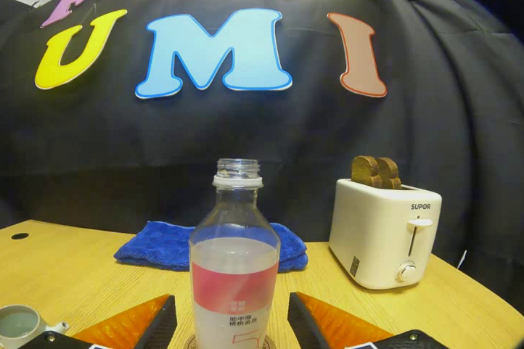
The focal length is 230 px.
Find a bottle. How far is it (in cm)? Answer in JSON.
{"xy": [234, 243], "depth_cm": 12.8}
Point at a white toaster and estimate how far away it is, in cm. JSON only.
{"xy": [385, 220], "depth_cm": 25.4}
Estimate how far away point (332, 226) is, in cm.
44.6
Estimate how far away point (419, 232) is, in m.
0.236
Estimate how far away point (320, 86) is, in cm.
44.6
